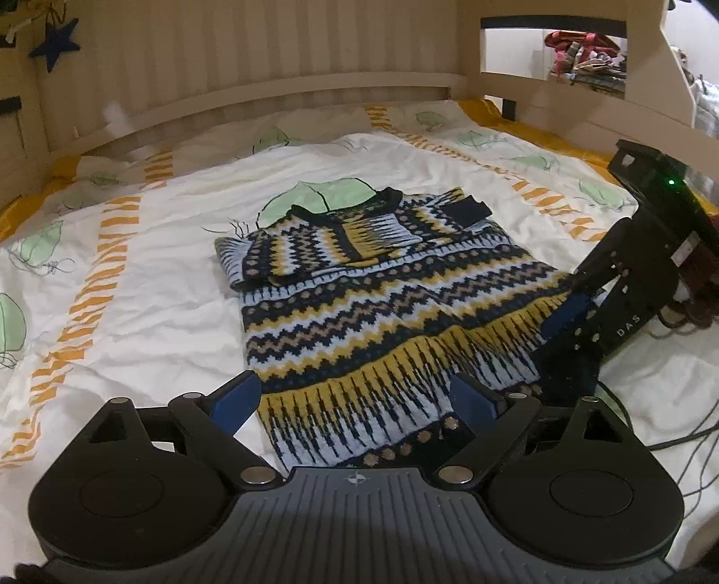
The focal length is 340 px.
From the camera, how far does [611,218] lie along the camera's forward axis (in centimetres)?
50.8

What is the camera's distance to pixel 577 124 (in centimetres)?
79.2

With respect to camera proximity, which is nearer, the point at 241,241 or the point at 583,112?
the point at 241,241

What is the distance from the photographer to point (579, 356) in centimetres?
22.1

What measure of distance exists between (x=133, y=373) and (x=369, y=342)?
0.250m

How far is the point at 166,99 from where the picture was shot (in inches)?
37.10

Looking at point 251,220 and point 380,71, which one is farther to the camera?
point 380,71

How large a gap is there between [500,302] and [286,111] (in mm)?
1059

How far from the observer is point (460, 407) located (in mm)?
120

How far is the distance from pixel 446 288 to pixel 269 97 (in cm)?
113.4

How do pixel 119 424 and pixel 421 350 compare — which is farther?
pixel 421 350

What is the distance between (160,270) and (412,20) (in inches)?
55.18

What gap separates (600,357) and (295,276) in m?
0.335

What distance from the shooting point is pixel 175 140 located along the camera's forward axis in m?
1.002

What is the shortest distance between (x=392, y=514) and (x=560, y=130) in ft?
4.083

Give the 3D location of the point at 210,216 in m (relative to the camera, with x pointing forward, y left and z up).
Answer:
(0.612, 0.291, 0.174)

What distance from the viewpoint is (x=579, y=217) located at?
0.502 meters

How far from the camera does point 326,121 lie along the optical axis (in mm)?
1058

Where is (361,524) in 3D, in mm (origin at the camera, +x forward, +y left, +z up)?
(49, -1, -38)

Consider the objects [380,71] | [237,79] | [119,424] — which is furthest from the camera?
[380,71]

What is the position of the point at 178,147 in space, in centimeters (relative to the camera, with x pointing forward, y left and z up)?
(90.4, 58.5, 51.3)

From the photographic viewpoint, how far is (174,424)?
8.2 cm

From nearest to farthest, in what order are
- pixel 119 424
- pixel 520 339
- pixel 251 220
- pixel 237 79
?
pixel 119 424 → pixel 520 339 → pixel 251 220 → pixel 237 79
